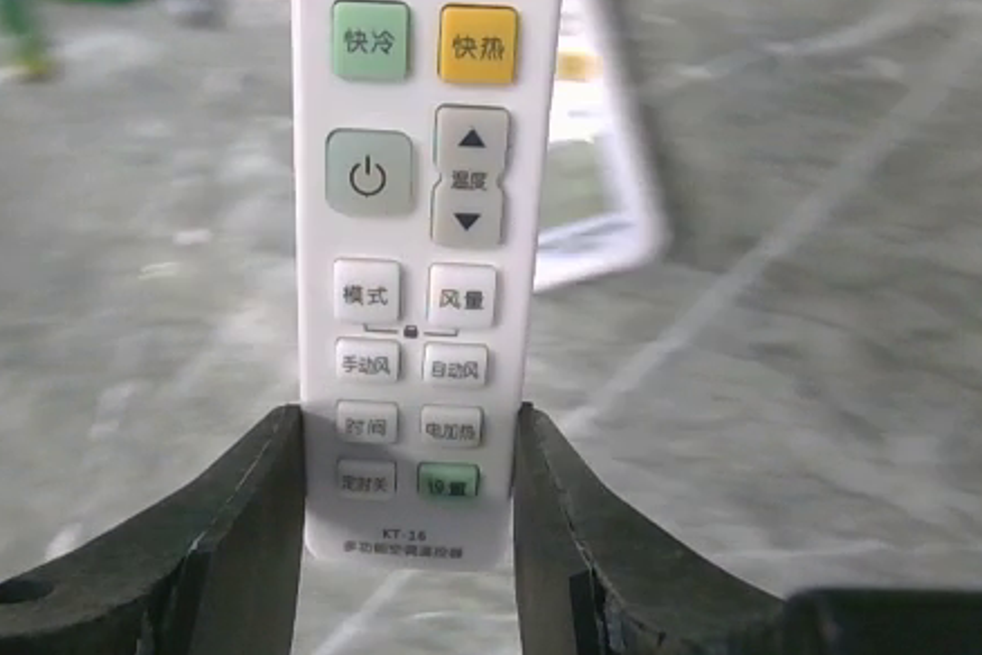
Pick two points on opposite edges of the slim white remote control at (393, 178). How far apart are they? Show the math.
True size ≈ 3.5 cm
Edge pixels: (297, 178), (541, 178)
Size in the image = 541 − 297 = 244 px
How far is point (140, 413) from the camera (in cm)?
33.2
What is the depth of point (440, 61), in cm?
11.9
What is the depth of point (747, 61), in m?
0.255
